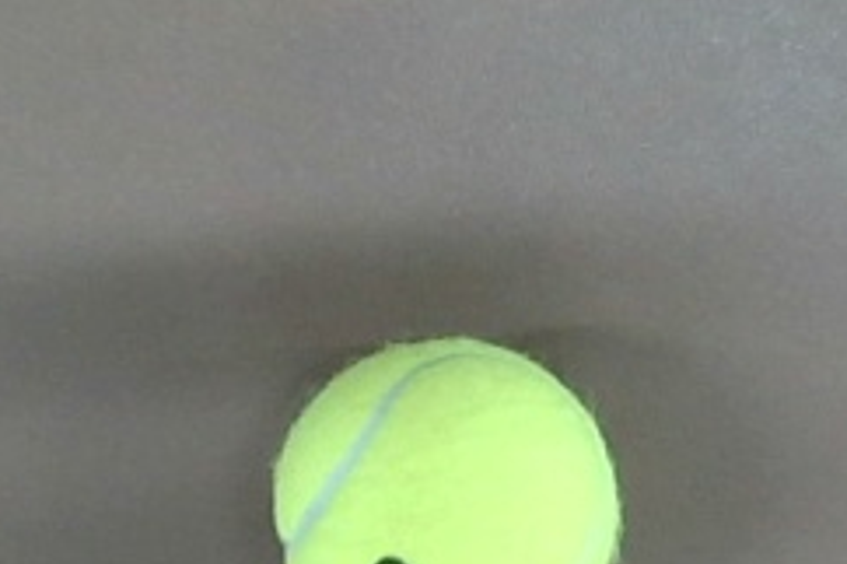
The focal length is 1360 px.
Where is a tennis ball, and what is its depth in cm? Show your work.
Pixel: (449, 509)
Edge pixels: (285, 549), (611, 467)
Apparent span = √((611 - 285)² + (549 - 467)²) = 336 px
Actual span ≈ 6.5 cm
Distance from the camera = focal length × actual span / apparent span = 1360 × 6.5 / 336 = 26.3 cm
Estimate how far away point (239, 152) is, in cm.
28.2
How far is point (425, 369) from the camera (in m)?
0.259
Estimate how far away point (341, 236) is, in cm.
28.7
